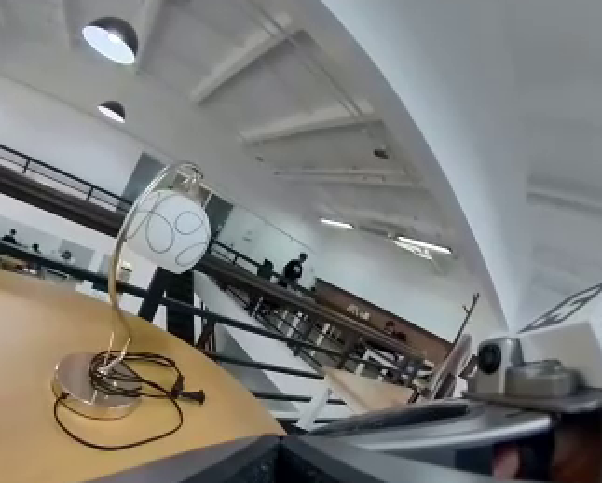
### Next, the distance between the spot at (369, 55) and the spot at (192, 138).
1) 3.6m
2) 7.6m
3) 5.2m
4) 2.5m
3)

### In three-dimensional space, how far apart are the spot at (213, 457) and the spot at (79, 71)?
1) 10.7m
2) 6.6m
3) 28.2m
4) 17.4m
2)

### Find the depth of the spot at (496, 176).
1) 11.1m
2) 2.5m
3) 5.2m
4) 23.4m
2)

